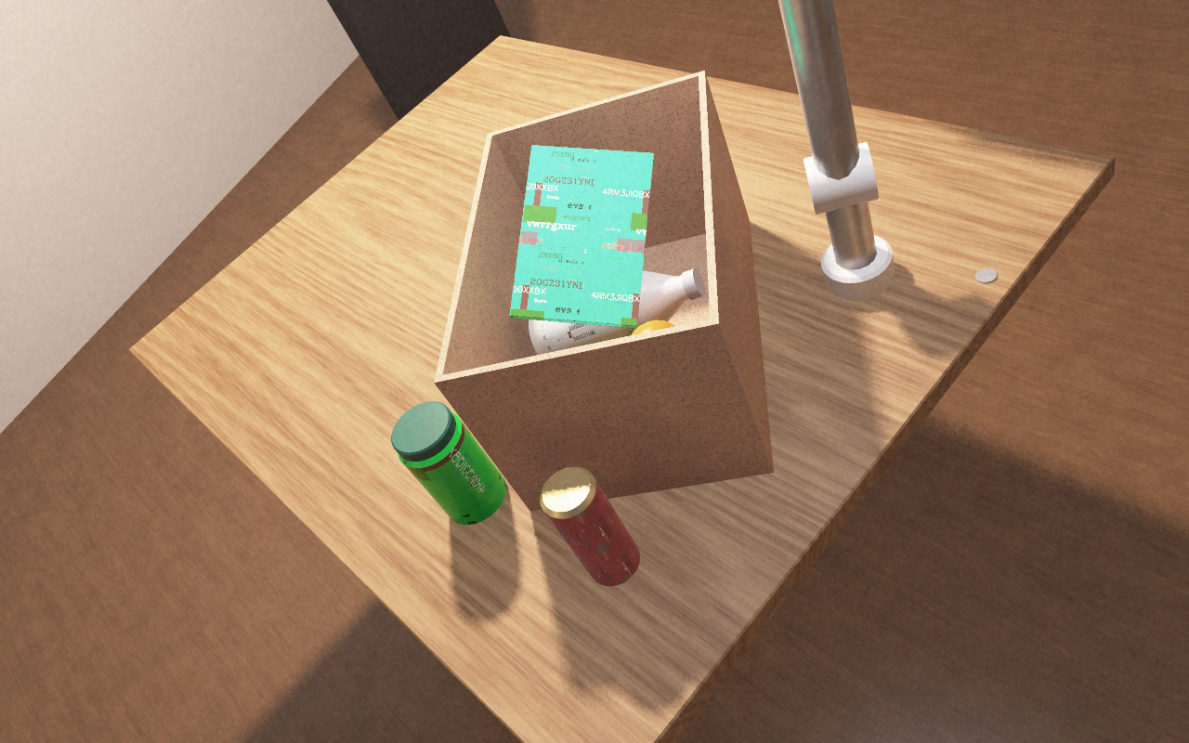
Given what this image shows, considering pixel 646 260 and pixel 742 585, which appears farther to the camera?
pixel 646 260

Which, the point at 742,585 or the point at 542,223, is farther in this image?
the point at 542,223

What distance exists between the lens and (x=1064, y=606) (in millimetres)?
1462

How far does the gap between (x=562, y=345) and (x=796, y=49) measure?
0.374 metres

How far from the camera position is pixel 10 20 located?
2745mm

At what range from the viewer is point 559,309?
922mm

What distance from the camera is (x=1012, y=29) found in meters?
2.442

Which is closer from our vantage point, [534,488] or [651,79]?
[534,488]

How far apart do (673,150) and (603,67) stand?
522 millimetres

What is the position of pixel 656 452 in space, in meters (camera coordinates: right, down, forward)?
(0.059, 0.078, 0.881)

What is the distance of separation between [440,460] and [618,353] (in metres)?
0.235

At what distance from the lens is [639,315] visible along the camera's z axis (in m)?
0.934

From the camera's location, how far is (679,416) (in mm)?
837

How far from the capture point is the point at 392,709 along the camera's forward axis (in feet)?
5.804

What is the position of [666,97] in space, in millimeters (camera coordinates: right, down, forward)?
(79, -303, 1009)

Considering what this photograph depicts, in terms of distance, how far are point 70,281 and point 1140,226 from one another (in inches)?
120.47

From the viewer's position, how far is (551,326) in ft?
3.199
